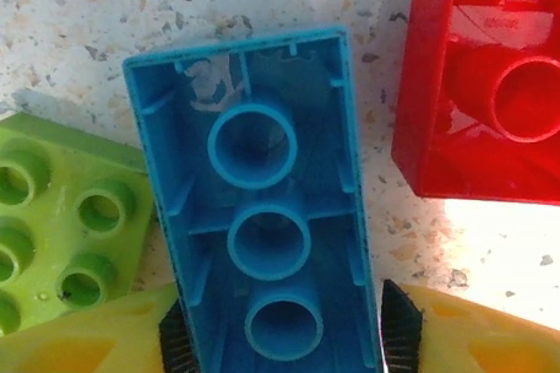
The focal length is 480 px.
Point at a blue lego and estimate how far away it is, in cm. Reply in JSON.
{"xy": [308, 314], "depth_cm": 8.9}
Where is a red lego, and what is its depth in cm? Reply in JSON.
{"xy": [539, 90], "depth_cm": 7.3}
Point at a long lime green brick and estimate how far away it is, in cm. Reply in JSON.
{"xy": [63, 222], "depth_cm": 8.7}
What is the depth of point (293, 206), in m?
0.08
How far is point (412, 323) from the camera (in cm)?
7.4
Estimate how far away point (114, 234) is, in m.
0.08
